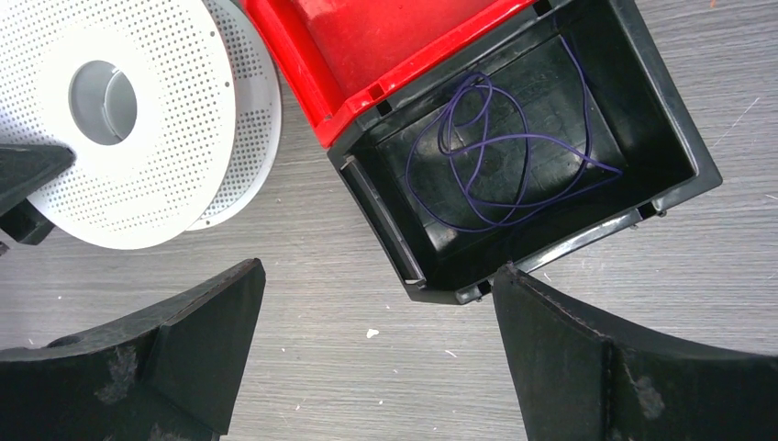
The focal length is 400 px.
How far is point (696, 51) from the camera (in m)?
0.243
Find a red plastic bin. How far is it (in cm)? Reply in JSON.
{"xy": [355, 48], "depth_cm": 28.2}
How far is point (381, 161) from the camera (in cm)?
28.8
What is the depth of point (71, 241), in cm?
37.2
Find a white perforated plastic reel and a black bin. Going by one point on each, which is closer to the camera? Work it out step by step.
White perforated plastic reel: at (95, 54), depth ≈ 25.3 cm
Black bin: at (650, 107), depth ≈ 19.5 cm
Compare the depths: 19.5 < 25.3
Answer: black bin
